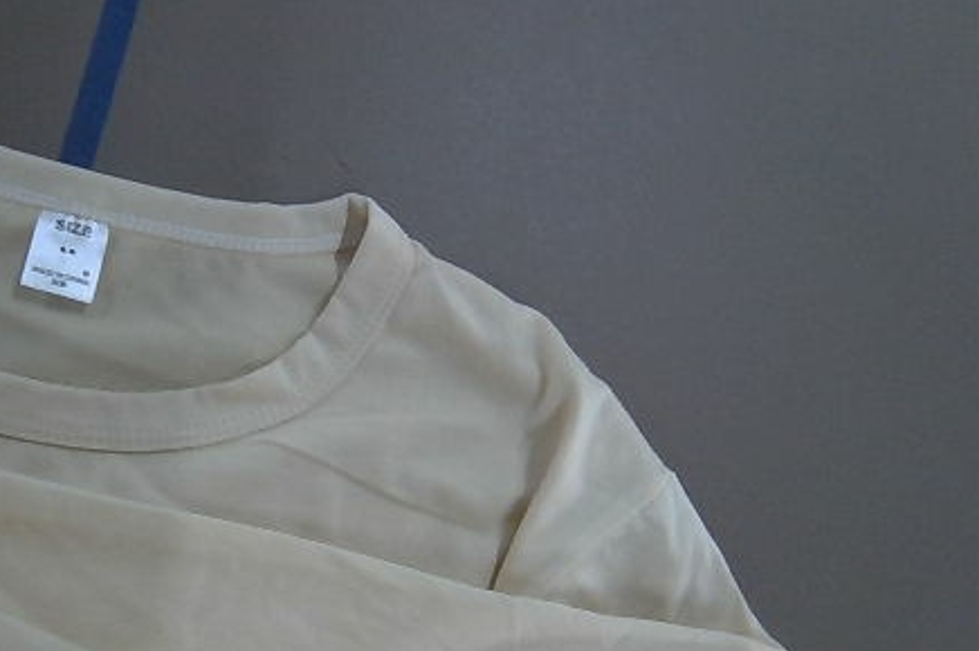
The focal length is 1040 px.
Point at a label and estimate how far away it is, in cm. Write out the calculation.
Position in the image: (70, 243)
Edges: (55, 295), (76, 217)
Size in the image = √((76 − 55)² + (295 − 217)²) = 81 px
Physical size ≈ 2.5 cm
Depth = focal length × physical size ÷ size in the image = 1040 × 2.5 ÷ 81 = 32.1 cm
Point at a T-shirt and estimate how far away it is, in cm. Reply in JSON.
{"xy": [160, 587], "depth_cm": 29.9}
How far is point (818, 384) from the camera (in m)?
0.356
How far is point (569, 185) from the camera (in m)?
0.347
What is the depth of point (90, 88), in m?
0.318
